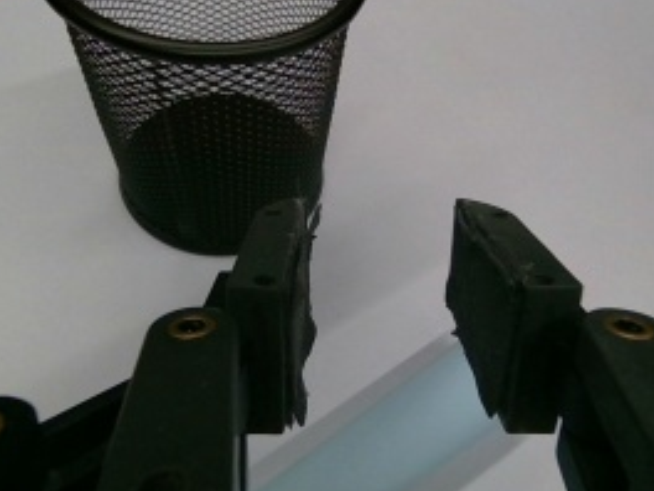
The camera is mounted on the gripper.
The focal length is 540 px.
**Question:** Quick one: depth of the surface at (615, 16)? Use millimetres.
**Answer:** 337 mm

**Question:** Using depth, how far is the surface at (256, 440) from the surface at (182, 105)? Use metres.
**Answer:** 0.106 m

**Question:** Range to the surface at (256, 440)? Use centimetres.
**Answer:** 17.4 cm

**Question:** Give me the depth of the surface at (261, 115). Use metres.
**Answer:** 0.152 m

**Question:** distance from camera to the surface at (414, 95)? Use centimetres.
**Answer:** 27.2 cm

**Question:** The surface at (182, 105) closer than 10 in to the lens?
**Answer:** yes

